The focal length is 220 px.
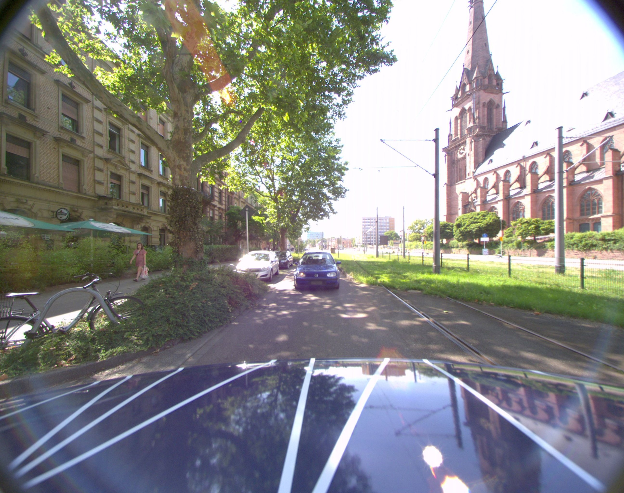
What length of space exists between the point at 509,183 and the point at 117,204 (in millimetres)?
65322

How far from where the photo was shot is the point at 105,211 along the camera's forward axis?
15.2m

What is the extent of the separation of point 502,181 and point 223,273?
61.1 meters

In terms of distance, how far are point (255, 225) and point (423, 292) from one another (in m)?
23.7

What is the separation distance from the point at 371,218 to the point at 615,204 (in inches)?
1436

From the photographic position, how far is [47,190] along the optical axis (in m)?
12.4

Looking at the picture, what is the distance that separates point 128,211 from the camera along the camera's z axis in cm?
1671

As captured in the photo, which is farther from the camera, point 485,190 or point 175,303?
point 485,190

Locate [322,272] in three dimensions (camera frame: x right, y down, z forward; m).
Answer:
(0.36, 0.89, 8.34)

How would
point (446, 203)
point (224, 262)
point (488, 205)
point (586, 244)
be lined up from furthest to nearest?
point (446, 203)
point (488, 205)
point (586, 244)
point (224, 262)

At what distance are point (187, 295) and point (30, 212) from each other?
48.7ft

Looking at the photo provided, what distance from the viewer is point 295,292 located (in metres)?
8.36

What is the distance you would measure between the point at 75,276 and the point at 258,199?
42.9m

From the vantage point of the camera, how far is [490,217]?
126ft

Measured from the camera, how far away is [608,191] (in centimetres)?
3231

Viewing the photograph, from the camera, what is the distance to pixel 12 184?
11.0m

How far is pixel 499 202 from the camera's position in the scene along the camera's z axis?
4739 centimetres

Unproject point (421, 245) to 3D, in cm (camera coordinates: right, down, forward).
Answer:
(3030, -83, 6146)

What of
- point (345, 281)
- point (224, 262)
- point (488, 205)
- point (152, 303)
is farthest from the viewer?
point (488, 205)

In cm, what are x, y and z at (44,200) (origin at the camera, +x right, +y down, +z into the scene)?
(-1531, -274, 1248)

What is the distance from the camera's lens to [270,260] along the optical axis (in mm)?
11314

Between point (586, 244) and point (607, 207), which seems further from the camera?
point (607, 207)

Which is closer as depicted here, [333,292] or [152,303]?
[152,303]
